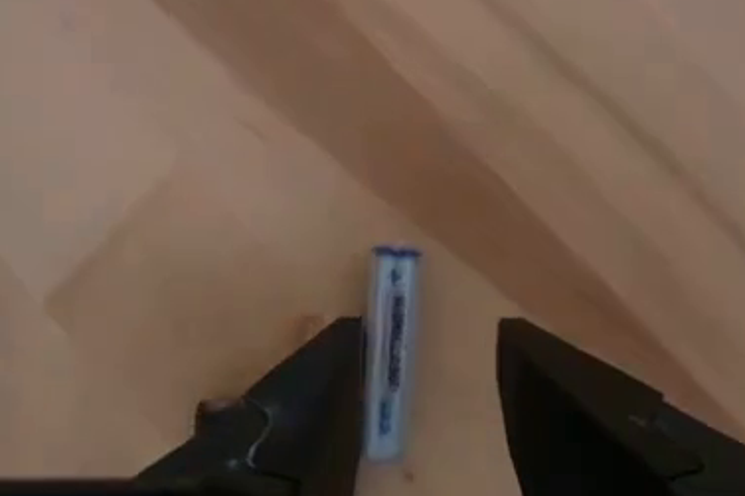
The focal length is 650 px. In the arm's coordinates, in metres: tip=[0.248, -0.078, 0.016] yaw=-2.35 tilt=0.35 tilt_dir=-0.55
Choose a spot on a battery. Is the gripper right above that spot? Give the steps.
Battery: at (392, 354)
Spot straight below the gripper: (426, 319)
Offset right in the picture ≈ -0.007 m
Offset up in the picture ≈ -0.007 m
Picture right, in the arm's axes = (cos(yaw), sin(yaw)) = (cos(-2.35), sin(-2.35)) = (-0.703, -0.711)
Picture up, in the arm's axes = (-sin(yaw), cos(yaw)) = (0.711, -0.703)
Move = offset right × picture right + offset up × picture up = -0.007 × (-0.703, -0.711) + (-0.007) × (0.711, -0.703) = (0.000, 0.010) m
New position = tip + move = (0.248, -0.078) + (0.000, 0.010) = (0.248, -0.068) m
Distance to move = √(0.000² + 0.010²) = 0.010 m
Lined up (within 0.02 m)? 0.010 < 0.02, so yes
